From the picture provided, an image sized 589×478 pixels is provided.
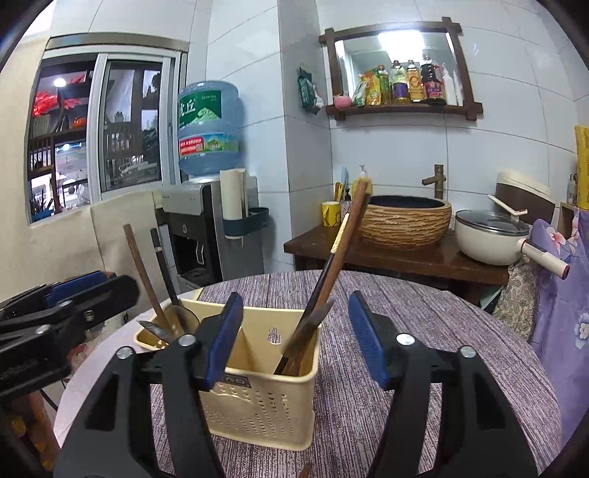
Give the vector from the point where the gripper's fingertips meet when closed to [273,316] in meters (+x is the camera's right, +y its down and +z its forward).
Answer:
(-0.019, 0.029, 0.051)

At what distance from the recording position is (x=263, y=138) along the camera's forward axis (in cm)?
83.9

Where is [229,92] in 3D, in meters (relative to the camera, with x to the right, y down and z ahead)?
(-0.256, -0.570, 0.729)

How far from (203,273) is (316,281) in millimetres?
645

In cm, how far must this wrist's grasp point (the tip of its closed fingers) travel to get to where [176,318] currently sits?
12.8

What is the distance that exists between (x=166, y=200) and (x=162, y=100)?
0.498 meters

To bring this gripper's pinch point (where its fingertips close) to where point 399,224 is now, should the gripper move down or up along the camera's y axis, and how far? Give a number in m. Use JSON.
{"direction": "up", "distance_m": 0.074}

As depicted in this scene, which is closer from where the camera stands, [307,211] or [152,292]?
[152,292]

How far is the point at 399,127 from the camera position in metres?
0.888

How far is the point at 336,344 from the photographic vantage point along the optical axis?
0.327 m

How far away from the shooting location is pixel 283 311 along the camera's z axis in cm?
17.8

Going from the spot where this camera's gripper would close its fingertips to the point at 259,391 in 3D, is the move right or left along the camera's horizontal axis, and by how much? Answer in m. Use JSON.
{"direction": "left", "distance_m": 0.025}

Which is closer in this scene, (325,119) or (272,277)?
(272,277)

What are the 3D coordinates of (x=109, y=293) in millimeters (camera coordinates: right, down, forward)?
(-98, 30, 87)

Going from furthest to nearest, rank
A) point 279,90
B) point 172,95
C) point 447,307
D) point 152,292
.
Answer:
point 172,95, point 279,90, point 447,307, point 152,292

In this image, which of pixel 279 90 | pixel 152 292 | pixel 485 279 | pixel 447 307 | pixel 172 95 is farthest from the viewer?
pixel 172 95

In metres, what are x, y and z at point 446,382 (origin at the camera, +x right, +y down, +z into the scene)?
(0.057, 0.055, 0.057)

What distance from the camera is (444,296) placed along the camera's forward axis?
40.3 cm

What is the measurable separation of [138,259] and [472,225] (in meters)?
0.725

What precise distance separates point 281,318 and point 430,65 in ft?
3.558

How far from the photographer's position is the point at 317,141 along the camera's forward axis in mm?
980

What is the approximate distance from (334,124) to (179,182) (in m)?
0.833

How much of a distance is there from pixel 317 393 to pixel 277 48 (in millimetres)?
1061

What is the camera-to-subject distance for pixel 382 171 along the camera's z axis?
0.998m

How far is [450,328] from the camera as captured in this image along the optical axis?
1.011ft

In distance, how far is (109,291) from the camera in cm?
8.7

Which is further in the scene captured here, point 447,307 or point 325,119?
point 325,119
